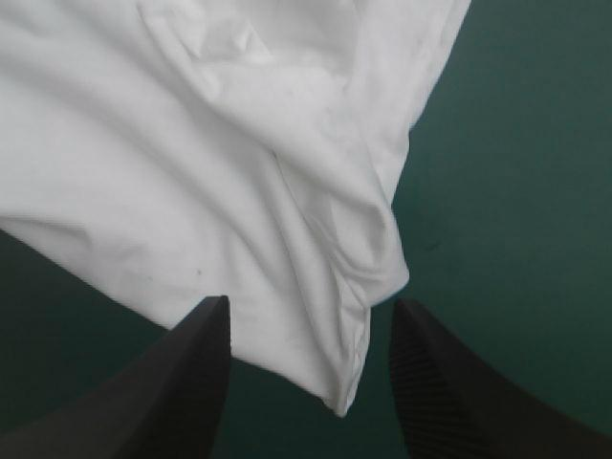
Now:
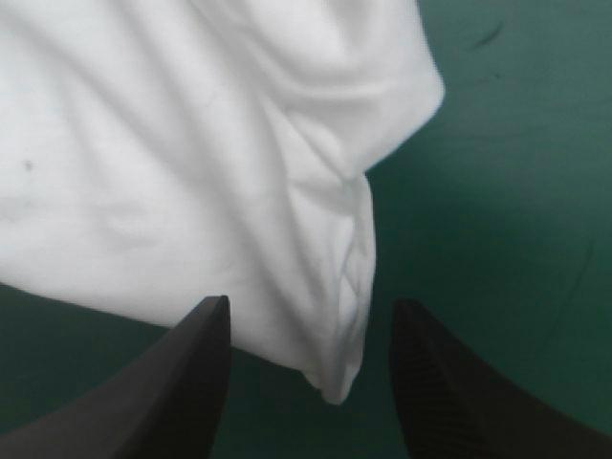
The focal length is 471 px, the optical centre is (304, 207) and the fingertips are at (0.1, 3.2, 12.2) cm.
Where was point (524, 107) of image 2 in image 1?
[445, 281]
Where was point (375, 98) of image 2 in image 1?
[382, 280]
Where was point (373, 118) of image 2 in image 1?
[379, 286]
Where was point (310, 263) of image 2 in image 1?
[344, 343]
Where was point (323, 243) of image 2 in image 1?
[351, 335]
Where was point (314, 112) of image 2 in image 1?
[356, 279]
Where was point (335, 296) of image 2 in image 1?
[352, 359]
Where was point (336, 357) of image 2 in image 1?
[347, 390]
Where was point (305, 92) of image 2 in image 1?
[354, 272]
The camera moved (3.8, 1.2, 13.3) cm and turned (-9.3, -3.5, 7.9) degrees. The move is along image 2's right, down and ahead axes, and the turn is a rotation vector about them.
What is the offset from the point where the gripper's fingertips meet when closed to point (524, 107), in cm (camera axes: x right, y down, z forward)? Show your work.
Match in image 1: (445, 281)
Lens distortion: small
With the camera's turn undone = (445, 281) rotated by (9.3, 3.5, -7.9) degrees = (479, 183)
Disparity in y = 183 - 107 = 76 px
Pixels from centre = 183 - 207 = -24 px
Depth = (focal length · move down - pixels from centre · move ahead) / disparity = (471 · 1.2 - (-24) · 13.3) / 76 = (565.2 - (-319.2)) / 76 = 884.4 / 76 = 11.6 cm
Right of the camera = (x - centre x) · depth / focal length = (524 - 304) · 11.6 / 471 = 5.4 cm
Down from the camera = (y - centre y) · depth / focal length = (107 - 207) · 11.6 / 471 = -2.5 cm
Offset = (right, down, depth) - fingertips = (5.4, -2.5, 11.6) - (0.1, 3.2, 12.2) = (5.3, -5.7, -0.6) cm
Would closing now pinch that exact spot? no
